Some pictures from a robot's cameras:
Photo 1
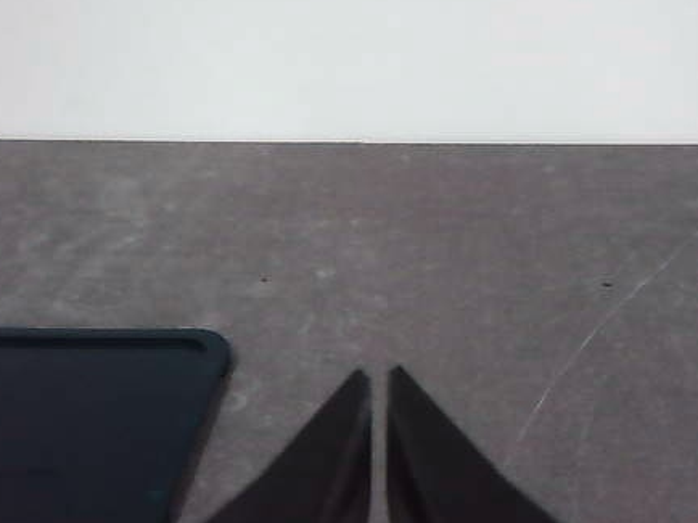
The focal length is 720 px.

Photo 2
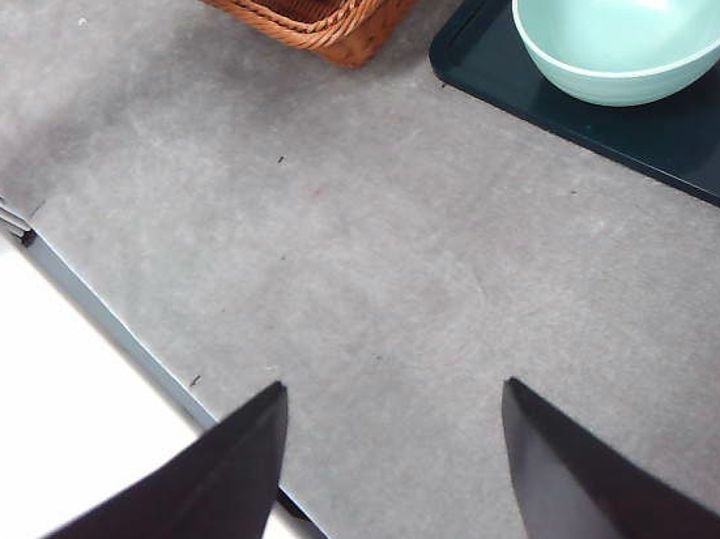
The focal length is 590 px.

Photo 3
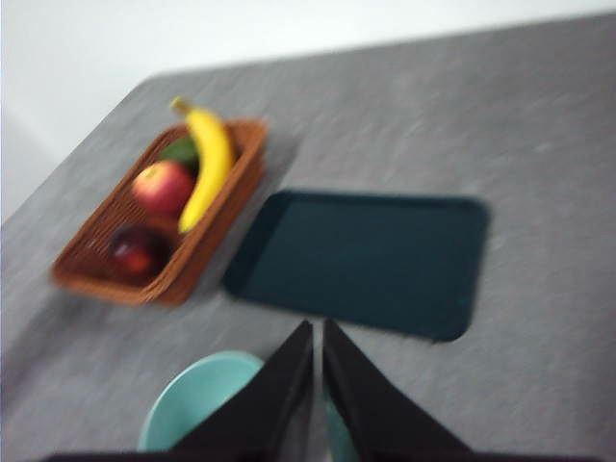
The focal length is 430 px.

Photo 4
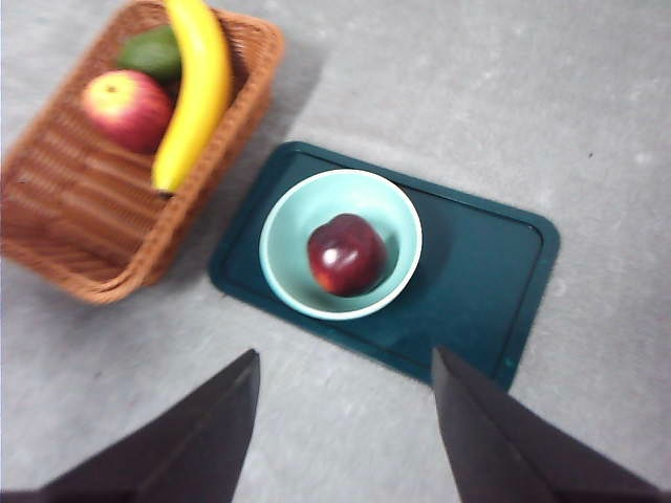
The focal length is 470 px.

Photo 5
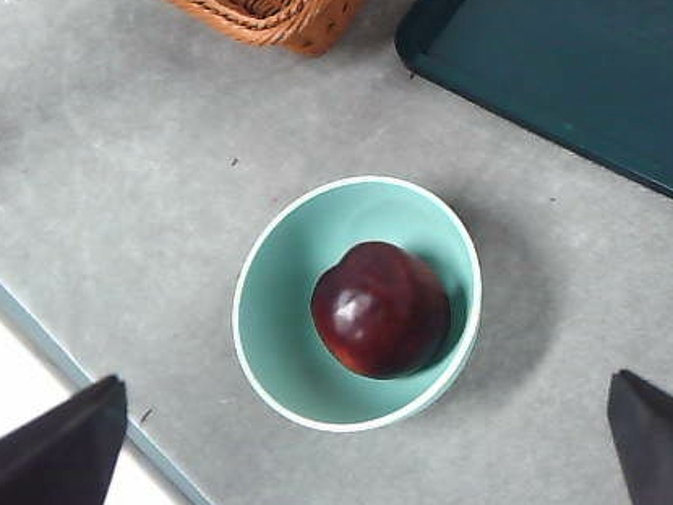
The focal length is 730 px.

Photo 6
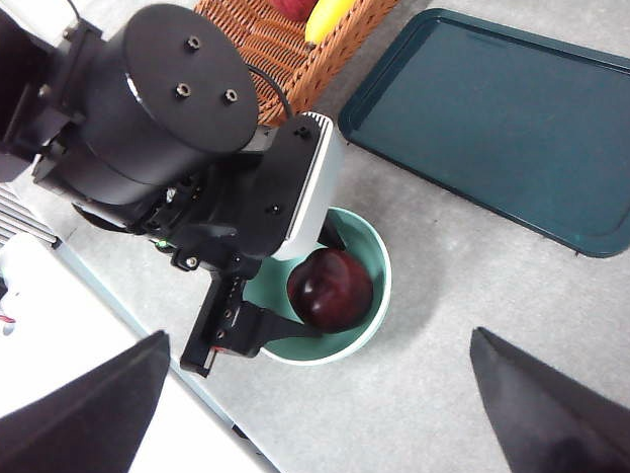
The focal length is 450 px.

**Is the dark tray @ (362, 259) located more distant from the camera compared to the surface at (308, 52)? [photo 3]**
No.

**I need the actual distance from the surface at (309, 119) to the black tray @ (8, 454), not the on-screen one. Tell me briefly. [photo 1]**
It comes to 454 mm.

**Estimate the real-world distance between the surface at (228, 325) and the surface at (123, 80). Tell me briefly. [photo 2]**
Best guess: 263 mm.

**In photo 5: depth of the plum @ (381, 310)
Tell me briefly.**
It's 321 mm away.

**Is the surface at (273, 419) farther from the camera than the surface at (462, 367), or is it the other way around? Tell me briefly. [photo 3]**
The surface at (462, 367), I'd say.

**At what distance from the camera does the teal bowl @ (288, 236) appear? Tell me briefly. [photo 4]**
About 381 mm.

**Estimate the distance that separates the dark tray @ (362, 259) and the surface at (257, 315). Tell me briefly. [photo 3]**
123 mm or so.

